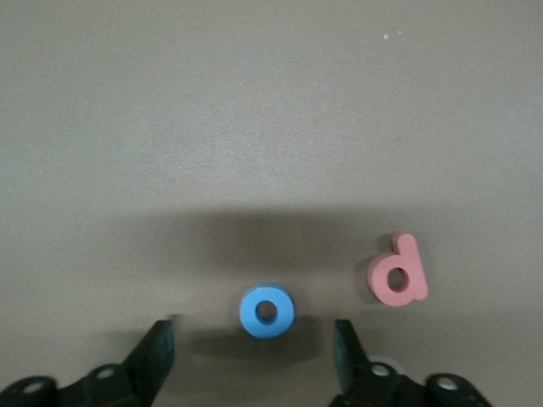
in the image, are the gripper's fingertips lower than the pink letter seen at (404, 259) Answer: yes
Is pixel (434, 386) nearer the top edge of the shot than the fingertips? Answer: no
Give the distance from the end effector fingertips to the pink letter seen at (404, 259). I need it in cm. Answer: about 8.2 centimeters
